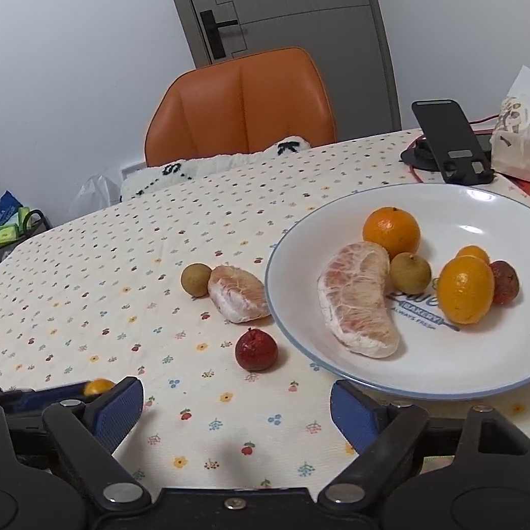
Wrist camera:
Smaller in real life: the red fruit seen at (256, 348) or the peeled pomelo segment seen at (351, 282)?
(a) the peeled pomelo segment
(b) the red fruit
b
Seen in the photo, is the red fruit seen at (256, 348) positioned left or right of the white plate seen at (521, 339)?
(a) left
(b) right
a
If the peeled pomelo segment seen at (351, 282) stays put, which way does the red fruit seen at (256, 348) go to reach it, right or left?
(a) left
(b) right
b
